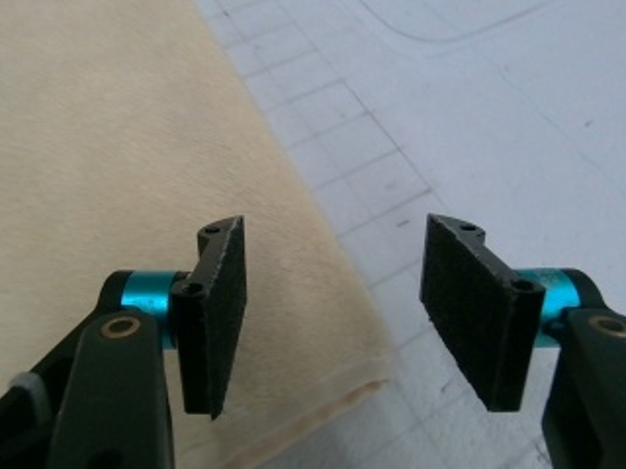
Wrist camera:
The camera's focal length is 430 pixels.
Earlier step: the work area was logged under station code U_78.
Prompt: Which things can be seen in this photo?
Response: A tan cloth, a pale work surface and two black gripper jaws with shiny blue parts are in view.

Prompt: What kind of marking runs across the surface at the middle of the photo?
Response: Thin dark lines form a grid of boxes.

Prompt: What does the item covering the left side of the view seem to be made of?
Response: Soft fabric

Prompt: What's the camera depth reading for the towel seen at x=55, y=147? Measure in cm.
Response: ~14.9 centimeters

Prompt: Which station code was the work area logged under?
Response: U_78

